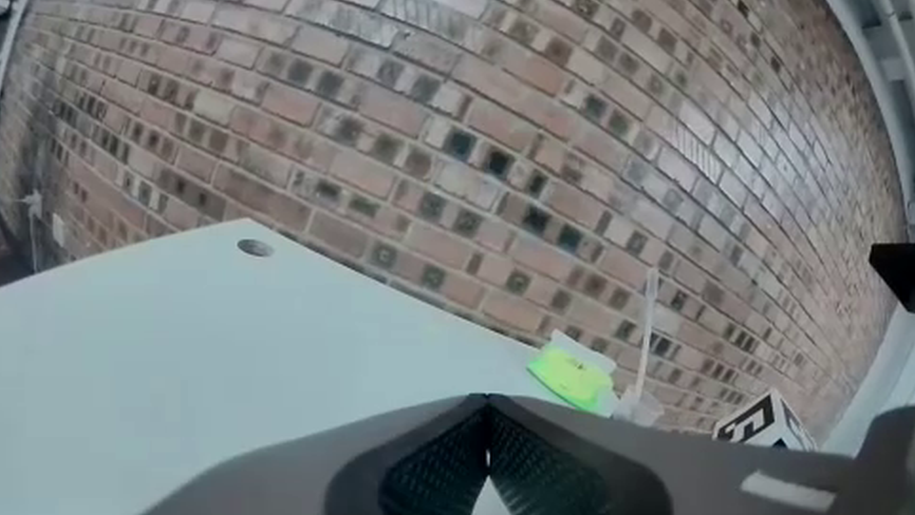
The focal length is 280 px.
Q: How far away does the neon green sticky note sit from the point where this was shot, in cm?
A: 42.1
